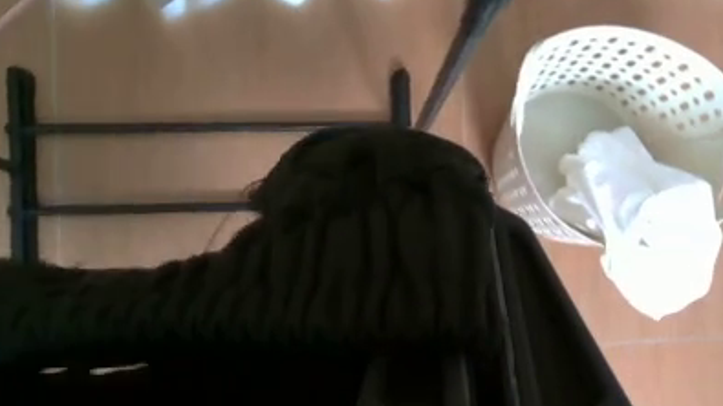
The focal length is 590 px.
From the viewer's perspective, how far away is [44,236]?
1.251m

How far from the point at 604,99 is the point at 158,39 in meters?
0.941

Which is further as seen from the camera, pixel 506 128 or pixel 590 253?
pixel 590 253

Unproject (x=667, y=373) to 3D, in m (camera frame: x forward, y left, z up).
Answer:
(1.240, -0.681, -0.379)

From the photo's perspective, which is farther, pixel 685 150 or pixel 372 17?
pixel 372 17

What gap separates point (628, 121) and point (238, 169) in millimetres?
826

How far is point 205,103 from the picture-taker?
4.236 ft

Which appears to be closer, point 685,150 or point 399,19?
point 685,150

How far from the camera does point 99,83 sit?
129.2cm

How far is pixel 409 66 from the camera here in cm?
130.8

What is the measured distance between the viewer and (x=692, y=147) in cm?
108.7

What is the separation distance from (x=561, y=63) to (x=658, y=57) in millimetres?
170

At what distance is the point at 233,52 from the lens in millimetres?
1306

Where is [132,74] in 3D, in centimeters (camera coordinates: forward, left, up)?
(129.6, 46.3, 26.1)

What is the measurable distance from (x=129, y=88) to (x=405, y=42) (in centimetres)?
58.0

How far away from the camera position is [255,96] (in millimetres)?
1295

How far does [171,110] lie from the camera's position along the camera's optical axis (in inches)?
50.67

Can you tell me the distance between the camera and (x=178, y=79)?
129.6 cm

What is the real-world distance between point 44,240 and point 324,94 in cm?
63.4

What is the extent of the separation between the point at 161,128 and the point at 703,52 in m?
1.211

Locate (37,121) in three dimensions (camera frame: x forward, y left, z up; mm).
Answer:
(1275, 643, 160)
